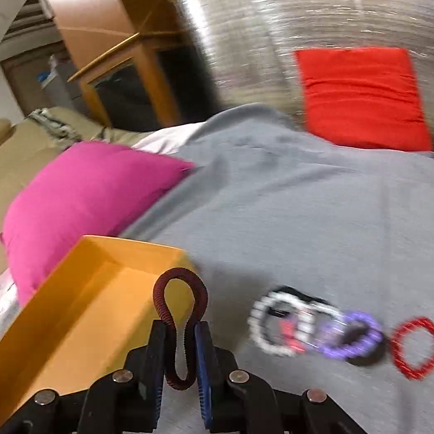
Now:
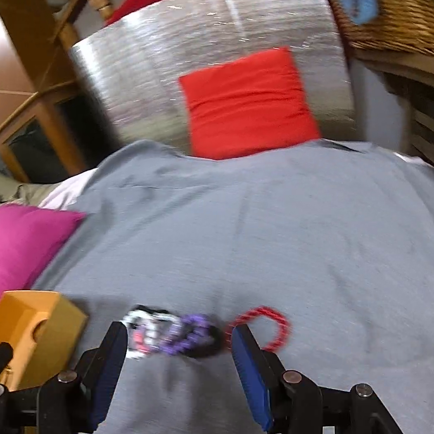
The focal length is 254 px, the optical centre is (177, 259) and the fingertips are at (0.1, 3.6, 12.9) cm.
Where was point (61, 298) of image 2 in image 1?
[183, 256]
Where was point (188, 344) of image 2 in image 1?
[361, 348]
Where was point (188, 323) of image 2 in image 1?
[352, 321]
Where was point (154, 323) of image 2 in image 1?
[309, 314]
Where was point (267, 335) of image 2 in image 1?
[427, 350]
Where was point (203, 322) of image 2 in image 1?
[375, 324]
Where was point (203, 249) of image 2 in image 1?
[351, 235]
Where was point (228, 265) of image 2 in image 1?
[381, 261]
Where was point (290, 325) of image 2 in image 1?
out of view
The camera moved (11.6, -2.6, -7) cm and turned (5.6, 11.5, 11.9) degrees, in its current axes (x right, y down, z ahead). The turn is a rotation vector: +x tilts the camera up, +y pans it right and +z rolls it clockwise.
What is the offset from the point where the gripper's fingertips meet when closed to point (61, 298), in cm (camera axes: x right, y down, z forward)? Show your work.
Same point in image 1: (183, 256)
Lens distortion: too large to triangulate
Depth by eye ≈ 31.6 cm
Right of the camera ≈ -15.6 cm
Down from the camera ≈ 5.2 cm
From the fingertips = (right, down, depth) - fingertips = (-15.6, 5.2, 31.6) - (0.1, 3.6, 12.9) = (-15.7, 1.6, 18.7) cm
Between the fingers? no
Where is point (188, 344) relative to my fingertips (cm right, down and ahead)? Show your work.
Same point in image 1: (361, 348)
Lens distortion: too large to triangulate
Depth by eye ≈ 24.8 cm
Right of the camera ≈ 1.2 cm
Down from the camera ≈ 8.6 cm
From the fingertips = (right, down, depth) - fingertips = (1.2, 8.6, 24.8) - (0.1, 3.6, 12.9) = (1.1, 5.0, 11.9) cm
Between the fingers? no
